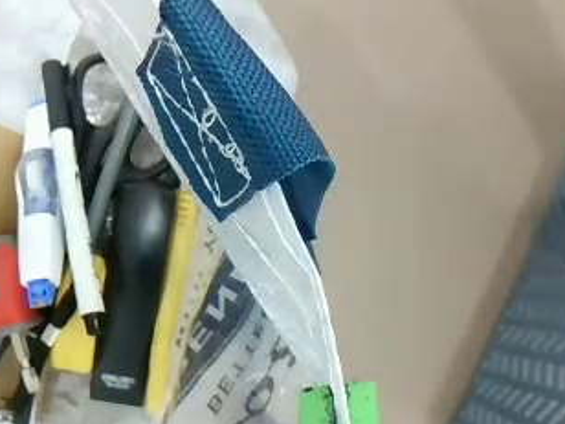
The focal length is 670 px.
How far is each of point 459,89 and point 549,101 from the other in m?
0.063

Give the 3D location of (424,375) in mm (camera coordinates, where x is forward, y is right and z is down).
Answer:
(370, 82, 93)

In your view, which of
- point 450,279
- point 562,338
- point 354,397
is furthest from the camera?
point 450,279

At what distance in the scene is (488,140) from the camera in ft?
1.289

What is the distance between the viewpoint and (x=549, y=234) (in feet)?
1.218

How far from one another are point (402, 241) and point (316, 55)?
0.118m

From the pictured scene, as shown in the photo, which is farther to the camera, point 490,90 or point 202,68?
point 490,90

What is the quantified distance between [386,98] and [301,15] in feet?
0.229

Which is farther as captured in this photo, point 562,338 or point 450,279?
point 450,279

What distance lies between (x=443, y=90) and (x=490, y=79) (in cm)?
3.4

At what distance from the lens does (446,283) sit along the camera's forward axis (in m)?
0.379

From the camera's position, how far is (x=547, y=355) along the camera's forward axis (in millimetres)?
305

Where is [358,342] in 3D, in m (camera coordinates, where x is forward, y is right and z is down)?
(0.367, 0.043, 0.072)

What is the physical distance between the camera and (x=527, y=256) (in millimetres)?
388

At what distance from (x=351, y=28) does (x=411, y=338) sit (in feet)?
0.608

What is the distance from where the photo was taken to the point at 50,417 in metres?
0.338

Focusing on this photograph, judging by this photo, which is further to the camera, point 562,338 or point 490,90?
point 490,90

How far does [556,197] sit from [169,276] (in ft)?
0.813

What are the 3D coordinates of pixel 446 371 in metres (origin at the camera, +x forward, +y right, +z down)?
(0.373, 0.096, 0.091)

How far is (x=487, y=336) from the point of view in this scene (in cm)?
37.9

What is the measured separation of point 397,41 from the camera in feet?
1.290

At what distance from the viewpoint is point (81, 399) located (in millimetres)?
341

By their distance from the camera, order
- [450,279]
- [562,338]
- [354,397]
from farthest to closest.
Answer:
[450,279]
[562,338]
[354,397]
